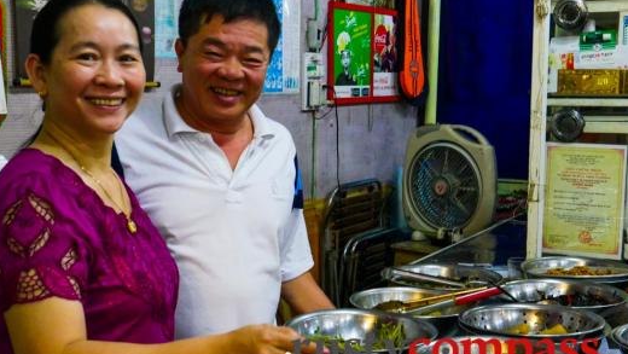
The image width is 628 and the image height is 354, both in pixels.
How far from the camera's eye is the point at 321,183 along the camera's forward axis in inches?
182

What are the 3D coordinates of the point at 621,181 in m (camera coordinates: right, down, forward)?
(1.34, 0.02, 3.36)

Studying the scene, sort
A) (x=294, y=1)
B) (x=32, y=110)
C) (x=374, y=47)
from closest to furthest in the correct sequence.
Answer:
1. (x=32, y=110)
2. (x=294, y=1)
3. (x=374, y=47)

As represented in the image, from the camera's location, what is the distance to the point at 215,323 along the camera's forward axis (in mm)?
1835

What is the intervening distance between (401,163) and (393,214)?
39 centimetres

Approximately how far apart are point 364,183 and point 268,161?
298cm

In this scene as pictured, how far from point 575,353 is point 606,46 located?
1.93 m

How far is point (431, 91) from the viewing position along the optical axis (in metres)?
5.51

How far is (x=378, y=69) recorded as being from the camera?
5.10m

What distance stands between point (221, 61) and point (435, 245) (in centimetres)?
299

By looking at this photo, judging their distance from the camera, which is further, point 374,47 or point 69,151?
point 374,47

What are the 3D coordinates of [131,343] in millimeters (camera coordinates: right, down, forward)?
(-324, 295, 1338)

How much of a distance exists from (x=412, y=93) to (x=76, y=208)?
4218 mm

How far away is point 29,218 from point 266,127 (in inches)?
35.9

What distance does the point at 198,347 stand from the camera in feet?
4.33

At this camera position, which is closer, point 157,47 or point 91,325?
point 91,325

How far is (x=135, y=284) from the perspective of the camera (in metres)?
1.43

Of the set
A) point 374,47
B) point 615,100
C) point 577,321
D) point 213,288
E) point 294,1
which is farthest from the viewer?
point 374,47

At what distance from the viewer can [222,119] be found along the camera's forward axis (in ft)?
6.31

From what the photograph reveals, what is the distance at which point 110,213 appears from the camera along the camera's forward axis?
1437 millimetres

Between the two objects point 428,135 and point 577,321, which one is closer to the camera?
point 577,321

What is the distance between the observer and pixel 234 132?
2.02 meters

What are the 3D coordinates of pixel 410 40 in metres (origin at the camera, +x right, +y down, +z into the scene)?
(0.67, -0.95, 5.32)
